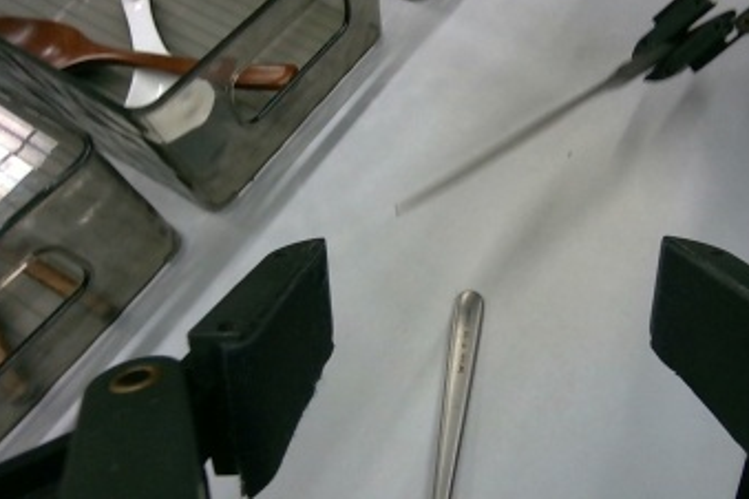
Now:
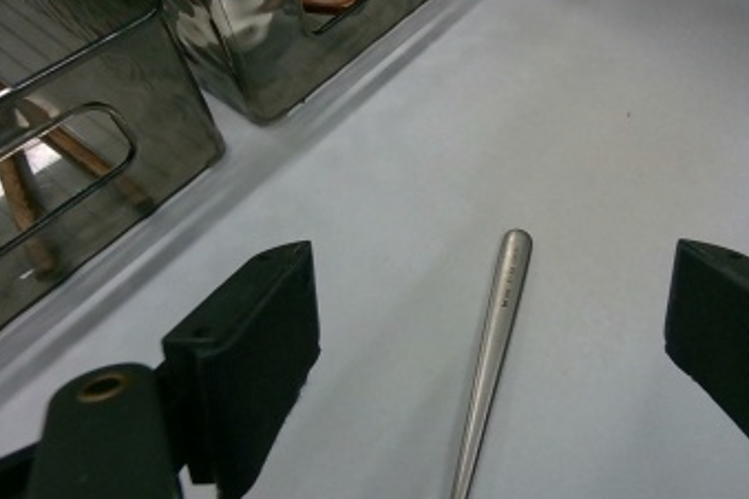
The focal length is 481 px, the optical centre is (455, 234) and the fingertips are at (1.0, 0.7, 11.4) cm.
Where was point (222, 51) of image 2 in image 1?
[162, 161]
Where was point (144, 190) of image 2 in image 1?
[107, 299]
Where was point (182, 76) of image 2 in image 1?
[125, 195]
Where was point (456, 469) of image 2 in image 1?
out of view
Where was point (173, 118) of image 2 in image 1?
[123, 234]
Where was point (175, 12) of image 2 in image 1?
[109, 144]
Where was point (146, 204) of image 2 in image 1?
[111, 312]
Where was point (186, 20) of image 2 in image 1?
[122, 147]
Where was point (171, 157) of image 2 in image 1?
[129, 260]
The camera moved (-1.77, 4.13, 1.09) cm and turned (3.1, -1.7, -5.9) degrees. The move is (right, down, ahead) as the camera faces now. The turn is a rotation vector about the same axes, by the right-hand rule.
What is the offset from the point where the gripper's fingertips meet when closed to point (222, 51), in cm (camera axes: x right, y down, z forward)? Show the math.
Same point in image 1: (162, 161)
Lens distortion: small
With the camera's turn undone = (162, 161) rotated by (-3.1, 1.7, 5.9) degrees = (191, 160)
Parallax in y = 160 - 51 = 109 px
Pixels from centre = 160 - 234 = -74 px
Depth = (focal length × move down - pixels from centre × move ahead) / parallax = (481 × 4.13 - (-74) × 1.09) / 109 = (1986.53 - (-80.66)) / 109 = 2067.19 / 109 = 19.0 cm
Right of the camera = (x - centre x) × depth / focal length = (222 - 455) × 19.0 / 481 = -9.2 cm
Down from the camera = (y - centre y) × depth / focal length = (51 - 234) × 19.0 / 481 = -7.2 cm
Offset = (right, down, depth) - fingertips = (-9.2, -7.2, 19.0) - (1.0, 0.7, 11.4) = (-10.2, -7.9, 7.6) cm
Between the fingers? no
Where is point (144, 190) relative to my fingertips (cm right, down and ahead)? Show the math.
Same point in image 1: (107, 299)
Lens distortion: small
With the camera's turn undone = (107, 299) rotated by (-3.1, 1.7, 5.9) degrees = (120, 289)
Parallax in y = 289 - 190 = 99 px
Pixels from centre = 289 - 234 = 55 px
Depth = (focal length × move down - pixels from centre × move ahead) / parallax = (481 × 4.13 - 55 × 1.09) / 99 = (1986.53 - 59.95) / 99 = 1926.58 / 99 = 19.5 cm
Right of the camera = (x - centre x) × depth / focal length = (144 - 455) × 19.5 / 481 = -12.6 cm
Down from the camera = (y - centre y) × depth / focal length = (190 - 234) × 19.5 / 481 = -1.8 cm
Offset = (right, down, depth) - fingertips = (-12.6, -1.8, 19.5) - (1.0, 0.7, 11.4) = (-13.6, -2.5, 8.1) cm
Between the fingers? no
